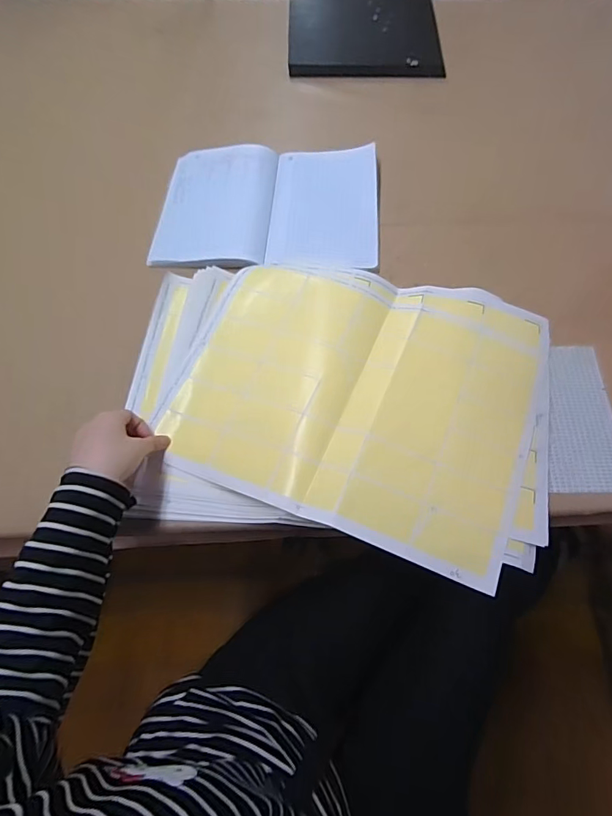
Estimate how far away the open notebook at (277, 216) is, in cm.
70.2
